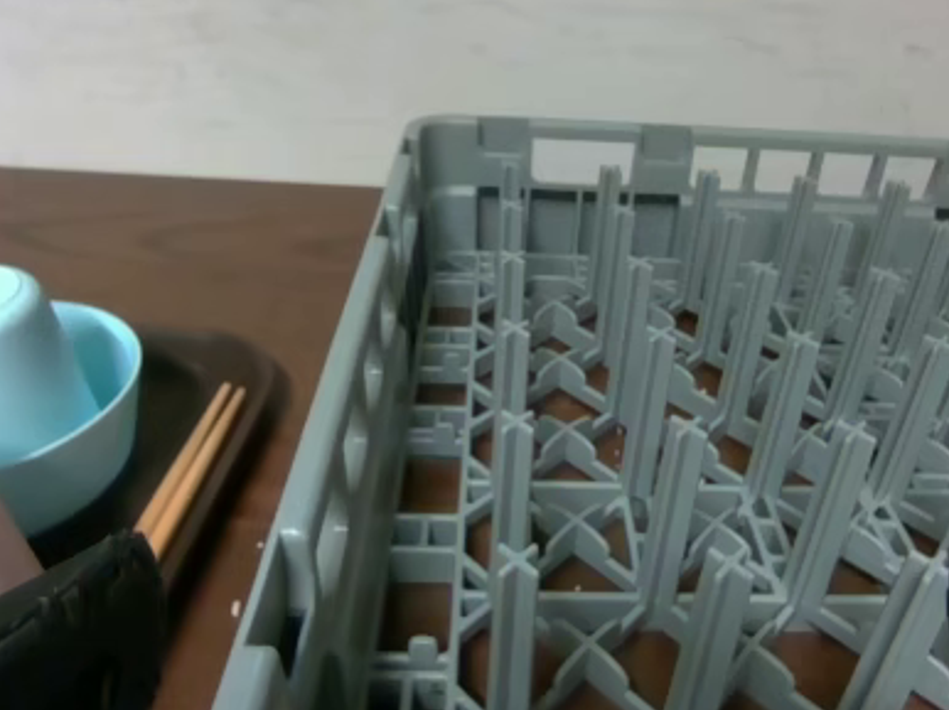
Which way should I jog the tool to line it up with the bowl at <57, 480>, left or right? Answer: Left.
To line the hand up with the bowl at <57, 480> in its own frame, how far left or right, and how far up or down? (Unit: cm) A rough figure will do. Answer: 17 cm left, 10 cm down.
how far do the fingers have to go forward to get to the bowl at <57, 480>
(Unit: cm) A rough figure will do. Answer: 16 cm.
